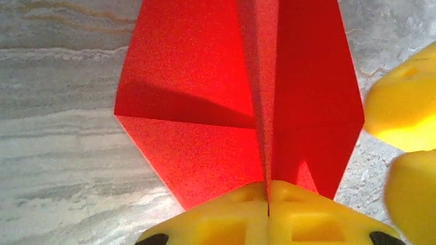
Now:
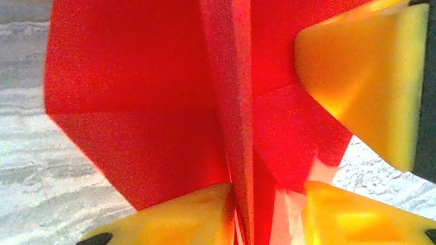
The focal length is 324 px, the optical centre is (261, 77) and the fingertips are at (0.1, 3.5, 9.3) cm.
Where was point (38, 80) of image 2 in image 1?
[99, 102]
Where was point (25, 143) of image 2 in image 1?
[78, 161]
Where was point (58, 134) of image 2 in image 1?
[108, 154]
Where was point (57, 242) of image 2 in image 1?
out of view
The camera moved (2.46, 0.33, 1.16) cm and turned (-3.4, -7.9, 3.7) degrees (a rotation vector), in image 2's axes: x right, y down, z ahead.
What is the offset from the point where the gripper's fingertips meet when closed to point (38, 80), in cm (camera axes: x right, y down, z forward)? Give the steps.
Same point in image 1: (99, 102)
Lens distortion: small
Without the rotation = (99, 102) rotated by (3.4, 7.9, -3.7) degrees = (153, 90)
Disparity in x = 153 − 38 = 115 px
Pixels from centre = 153 − 261 = -108 px
Depth = (focal length × move right − pixels from centre × move ahead) ÷ disparity = (324 × 2.46 − (-108) × 1.16) ÷ 115 = (797.04 − (-125.28)) ÷ 115 = 922.32 ÷ 115 = 8.0 cm
Right of the camera = (x − centre x) × depth ÷ focal length = (38 − 261) × 8.0 ÷ 324 = -5.5 cm
Down from the camera = (y − centre y) × depth ÷ focal length = (80 − 77) × 8.0 ÷ 324 = 0.1 cm
Offset = (right, down, depth) − fingertips = (-5.5, 0.1, 8.0) − (0.1, 3.5, 9.3) = (-5.6, -3.4, -1.3) cm
Would the fingertips close on that exact spot? no
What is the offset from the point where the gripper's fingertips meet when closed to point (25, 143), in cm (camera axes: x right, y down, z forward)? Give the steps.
Same point in image 1: (78, 161)
Lens distortion: small
Without the rotation = (78, 161) rotated by (3.4, 7.9, -3.7) degrees = (140, 146)
Disparity in x = 140 − 25 = 115 px
Pixels from centre = 140 − 261 = -121 px
Depth = (focal length × move right − pixels from centre × move ahead) ÷ disparity = (324 × 2.46 − (-121) × 1.16) ÷ 115 = (797.04 − (-140.36)) ÷ 115 = 937.4 ÷ 115 = 8.2 cm
Right of the camera = (x − centre x) × depth ÷ focal length = (25 − 261) × 8.2 ÷ 324 = -6.0 cm
Down from the camera = (y − centre y) × depth ÷ focal length = (143 − 77) × 8.2 ÷ 324 = 1.7 cm
Offset = (right, down, depth) − fingertips = (-6.0, 1.7, 8.2) − (0.1, 3.5, 9.3) = (-6.1, -1.8, -1.1) cm
Would the fingertips close on that exact spot? no
